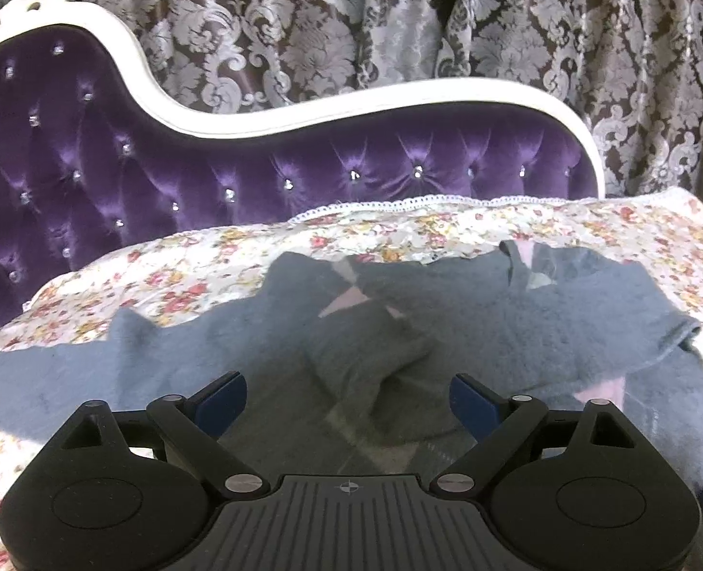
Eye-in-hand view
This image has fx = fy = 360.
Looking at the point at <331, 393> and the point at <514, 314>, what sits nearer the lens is the point at <331, 393>.
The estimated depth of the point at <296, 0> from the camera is 40.1 cm.
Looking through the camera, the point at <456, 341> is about 23.6 cm away.
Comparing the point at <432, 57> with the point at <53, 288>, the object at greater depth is the point at <432, 57>.
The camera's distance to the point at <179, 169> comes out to 46.1 cm.
